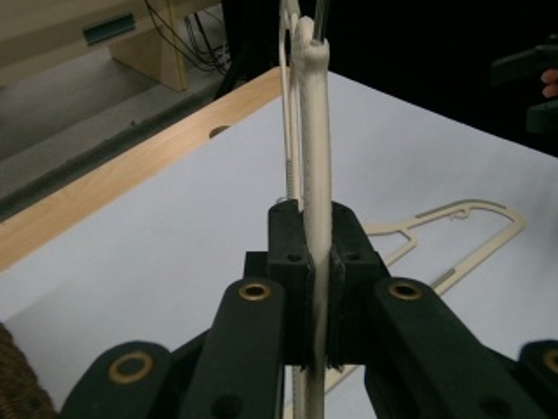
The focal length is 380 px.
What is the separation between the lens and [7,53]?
3.852 feet

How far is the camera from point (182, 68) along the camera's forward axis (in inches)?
66.96

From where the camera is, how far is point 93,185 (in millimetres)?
518

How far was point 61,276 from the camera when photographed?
398 millimetres

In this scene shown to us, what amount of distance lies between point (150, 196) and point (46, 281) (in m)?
0.15

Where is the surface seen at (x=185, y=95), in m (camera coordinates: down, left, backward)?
(-0.534, 0.437, -1.751)

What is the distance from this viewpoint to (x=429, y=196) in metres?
0.49

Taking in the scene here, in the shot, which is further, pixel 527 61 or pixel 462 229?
pixel 462 229

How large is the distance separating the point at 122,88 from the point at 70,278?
162.5 centimetres

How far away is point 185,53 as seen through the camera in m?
1.77

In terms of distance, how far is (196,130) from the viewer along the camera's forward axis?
611mm

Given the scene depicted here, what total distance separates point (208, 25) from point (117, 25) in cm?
80.6

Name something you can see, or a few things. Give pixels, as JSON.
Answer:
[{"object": "hanger", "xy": [313, 131]}]

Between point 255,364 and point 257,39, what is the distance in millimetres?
1629

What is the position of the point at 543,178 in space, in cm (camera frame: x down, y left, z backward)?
(-4.1, -35.6, -51.9)

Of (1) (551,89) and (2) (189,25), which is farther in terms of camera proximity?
(2) (189,25)

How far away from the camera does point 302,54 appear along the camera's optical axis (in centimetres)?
8.5
